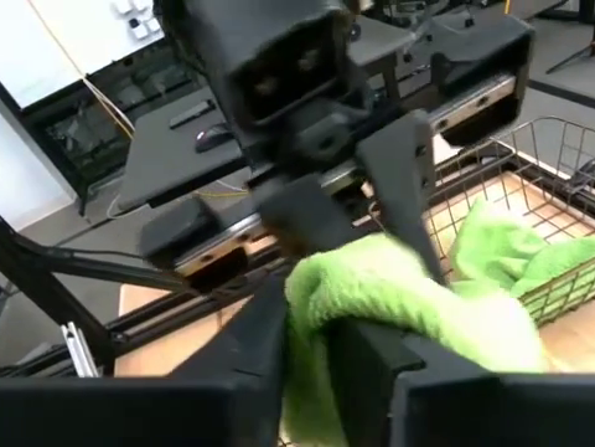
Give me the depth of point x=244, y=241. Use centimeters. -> 17.4 centimeters
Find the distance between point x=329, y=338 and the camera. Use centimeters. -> 9.3 centimeters
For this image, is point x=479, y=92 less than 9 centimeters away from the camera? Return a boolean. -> false
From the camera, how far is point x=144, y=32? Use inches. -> 112.5 inches
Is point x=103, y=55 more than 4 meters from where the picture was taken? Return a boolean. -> false
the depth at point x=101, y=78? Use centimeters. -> 287.1 centimeters
